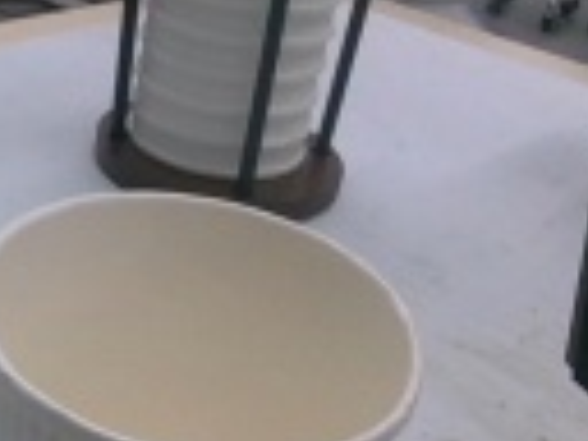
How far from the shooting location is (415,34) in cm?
69.5

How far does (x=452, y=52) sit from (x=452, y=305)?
1.087ft

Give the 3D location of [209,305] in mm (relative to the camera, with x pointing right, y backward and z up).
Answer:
(-17, -193, -16)

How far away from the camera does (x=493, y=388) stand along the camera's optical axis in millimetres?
336

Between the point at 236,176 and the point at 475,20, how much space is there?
301.7 centimetres

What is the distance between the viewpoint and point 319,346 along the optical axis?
7.32 inches

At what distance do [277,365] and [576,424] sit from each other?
0.548 feet

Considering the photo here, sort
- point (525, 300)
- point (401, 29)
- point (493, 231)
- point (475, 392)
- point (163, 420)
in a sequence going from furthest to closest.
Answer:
point (401, 29), point (493, 231), point (525, 300), point (475, 392), point (163, 420)

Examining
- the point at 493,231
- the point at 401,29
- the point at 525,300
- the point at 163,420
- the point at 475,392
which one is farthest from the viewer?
the point at 401,29

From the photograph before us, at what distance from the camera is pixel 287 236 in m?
0.188

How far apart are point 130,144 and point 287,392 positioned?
23.9 centimetres

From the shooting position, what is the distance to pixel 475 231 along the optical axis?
435 millimetres

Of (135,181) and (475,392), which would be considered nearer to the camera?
(475,392)

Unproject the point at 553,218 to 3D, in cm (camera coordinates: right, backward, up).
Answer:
(11.1, -46.5, 0.1)

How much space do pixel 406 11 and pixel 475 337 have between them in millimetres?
436

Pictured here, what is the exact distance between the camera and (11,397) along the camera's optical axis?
0.145 metres

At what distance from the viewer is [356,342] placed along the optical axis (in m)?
0.180

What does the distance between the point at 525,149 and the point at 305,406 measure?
374 millimetres

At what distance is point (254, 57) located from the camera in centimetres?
38.0

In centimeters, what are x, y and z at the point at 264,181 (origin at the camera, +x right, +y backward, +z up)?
(-1.4, -40.9, 1.6)

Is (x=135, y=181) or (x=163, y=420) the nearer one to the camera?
(x=163, y=420)

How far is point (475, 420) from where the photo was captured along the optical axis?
317mm

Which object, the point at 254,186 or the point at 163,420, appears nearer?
the point at 163,420
